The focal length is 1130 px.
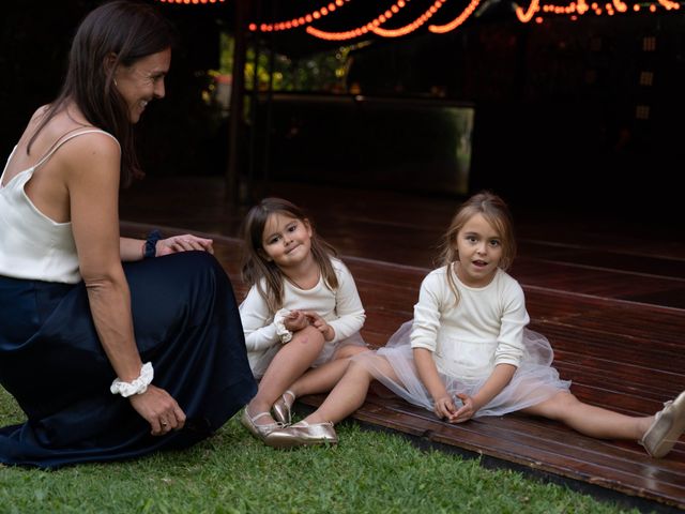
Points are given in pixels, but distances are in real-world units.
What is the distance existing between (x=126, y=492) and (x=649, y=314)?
10.5ft

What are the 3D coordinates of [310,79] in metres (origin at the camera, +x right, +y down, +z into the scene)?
(-0.37, -2.07, 13.23)

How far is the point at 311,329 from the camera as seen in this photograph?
3.54 meters

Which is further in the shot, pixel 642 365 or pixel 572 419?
pixel 642 365

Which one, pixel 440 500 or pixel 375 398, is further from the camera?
pixel 375 398

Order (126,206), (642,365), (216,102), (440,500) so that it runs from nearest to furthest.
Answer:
(440,500), (642,365), (126,206), (216,102)

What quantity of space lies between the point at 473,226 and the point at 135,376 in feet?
3.76

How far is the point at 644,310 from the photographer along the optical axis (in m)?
5.41

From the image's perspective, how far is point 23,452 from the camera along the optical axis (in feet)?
10.0

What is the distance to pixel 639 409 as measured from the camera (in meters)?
3.47

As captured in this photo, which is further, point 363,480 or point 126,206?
point 126,206

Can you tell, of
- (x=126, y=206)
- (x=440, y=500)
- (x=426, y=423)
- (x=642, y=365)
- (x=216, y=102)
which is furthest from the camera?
(x=216, y=102)

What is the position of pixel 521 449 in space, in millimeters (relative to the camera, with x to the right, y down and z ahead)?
(485, 519, 3064)

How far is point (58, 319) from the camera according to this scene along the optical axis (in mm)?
2949

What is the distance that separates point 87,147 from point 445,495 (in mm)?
1259

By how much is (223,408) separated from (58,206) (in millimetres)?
720

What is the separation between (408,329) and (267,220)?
0.62 m

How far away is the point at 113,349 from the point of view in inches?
115

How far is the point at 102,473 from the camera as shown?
300 centimetres

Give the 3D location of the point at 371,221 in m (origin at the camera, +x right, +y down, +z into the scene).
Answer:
(0.23, -0.28, 8.95)

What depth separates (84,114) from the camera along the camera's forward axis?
2.96m

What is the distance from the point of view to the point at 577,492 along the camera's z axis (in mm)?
2859

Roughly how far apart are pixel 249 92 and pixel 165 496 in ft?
25.1
